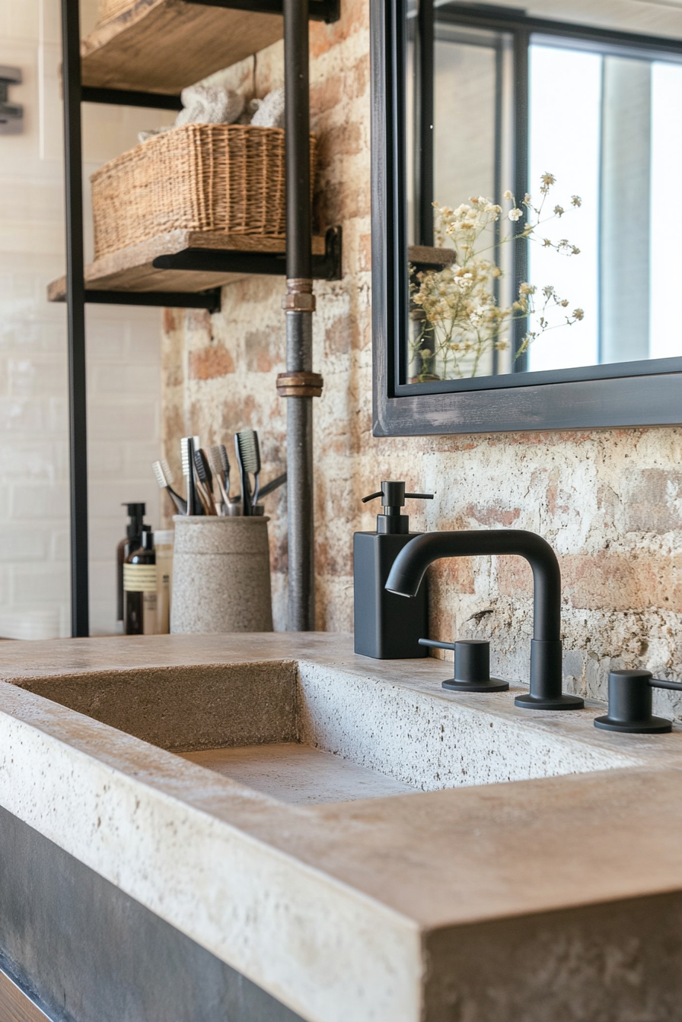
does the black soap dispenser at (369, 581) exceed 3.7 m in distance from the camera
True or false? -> false
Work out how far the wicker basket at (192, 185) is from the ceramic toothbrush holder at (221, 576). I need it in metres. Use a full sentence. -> The vector from the wicker basket at (192, 185) to the ceramic toothbrush holder at (221, 576) has a length of 0.45 m.
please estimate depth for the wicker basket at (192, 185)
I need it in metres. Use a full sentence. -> From where the picture was taken, the wicker basket at (192, 185) is about 2.09 m away.
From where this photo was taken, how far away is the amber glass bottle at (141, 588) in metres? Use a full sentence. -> The camera's distance to the amber glass bottle at (141, 588) comes out to 2.28 m.
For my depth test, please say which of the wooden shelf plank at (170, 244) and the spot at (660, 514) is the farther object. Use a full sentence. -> For the wooden shelf plank at (170, 244) versus the spot at (660, 514), the deeper object is the wooden shelf plank at (170, 244).
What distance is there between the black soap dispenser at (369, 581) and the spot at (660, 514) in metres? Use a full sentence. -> The black soap dispenser at (369, 581) and the spot at (660, 514) sit about 0.34 m from each other.
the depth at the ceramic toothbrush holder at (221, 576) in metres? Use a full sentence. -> The ceramic toothbrush holder at (221, 576) appears at a camera distance of 2.09 m.
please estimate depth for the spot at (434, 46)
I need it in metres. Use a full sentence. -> The distance between the lens and the spot at (434, 46) is 1.86 m.
